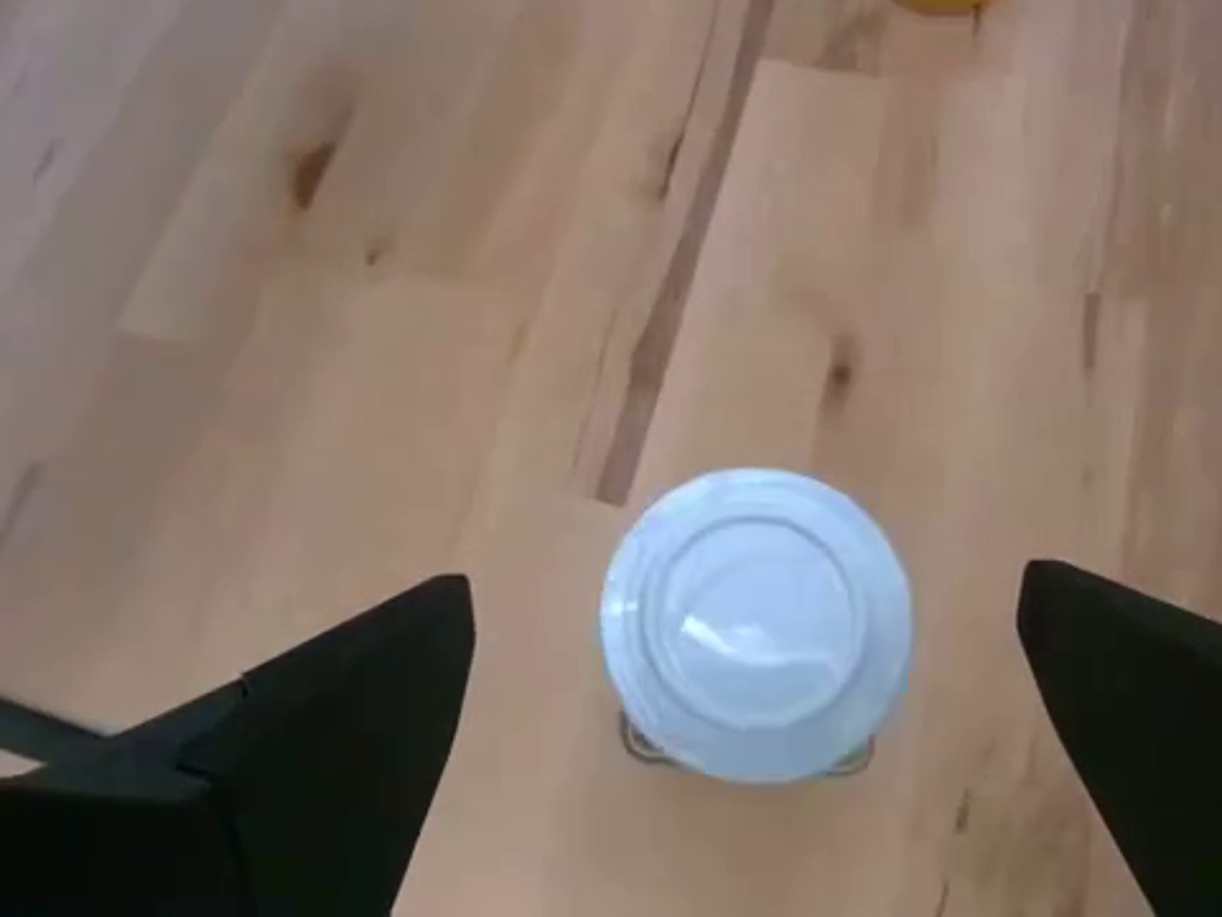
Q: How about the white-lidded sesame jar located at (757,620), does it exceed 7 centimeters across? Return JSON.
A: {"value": false}
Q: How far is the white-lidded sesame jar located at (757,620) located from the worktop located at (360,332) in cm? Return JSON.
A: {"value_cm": 18.8}
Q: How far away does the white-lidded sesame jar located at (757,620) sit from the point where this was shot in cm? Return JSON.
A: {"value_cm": 11.6}
